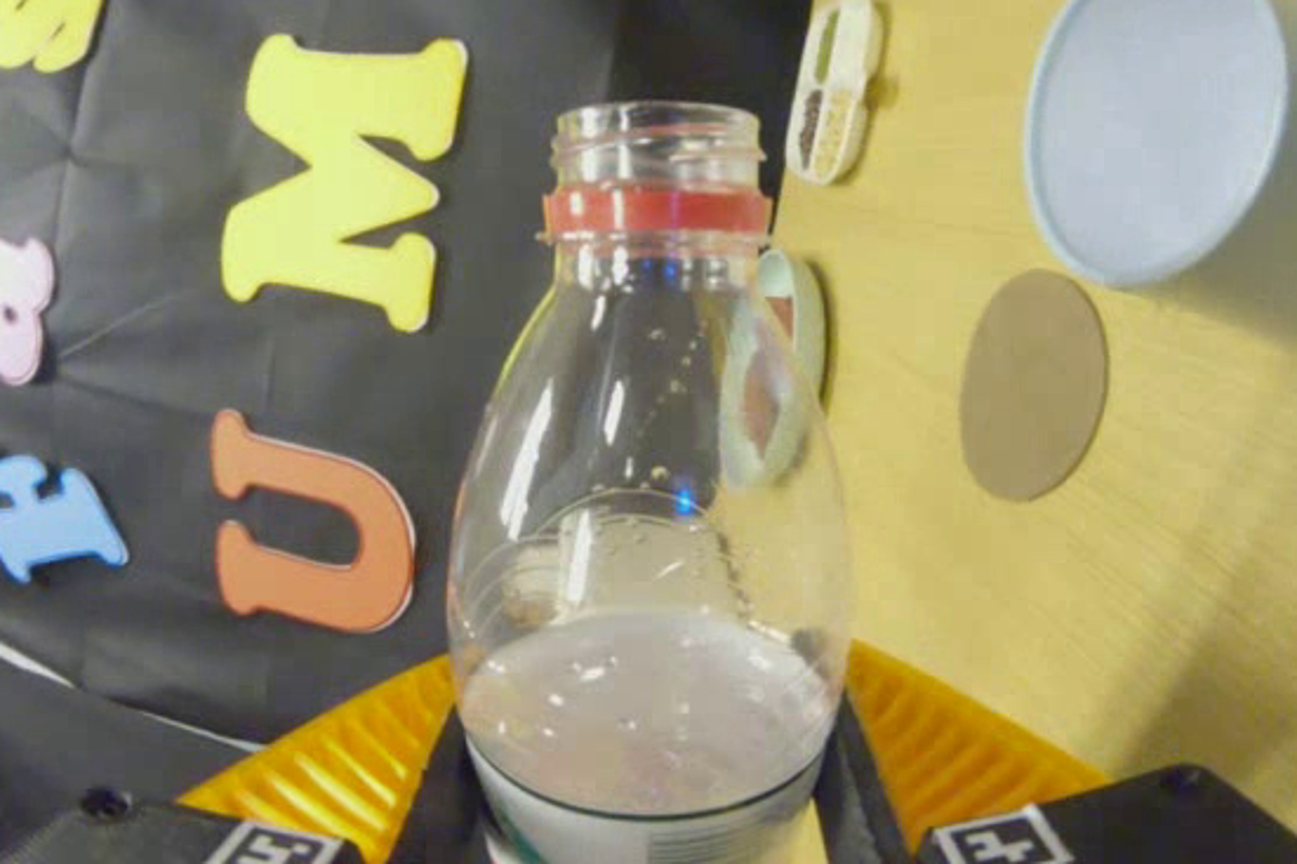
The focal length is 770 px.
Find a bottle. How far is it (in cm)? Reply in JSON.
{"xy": [650, 580], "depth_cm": 9.2}
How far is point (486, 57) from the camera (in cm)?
76.1
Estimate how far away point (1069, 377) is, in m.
0.253
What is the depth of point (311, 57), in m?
0.775
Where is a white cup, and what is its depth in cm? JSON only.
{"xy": [1267, 180], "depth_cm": 7.9}
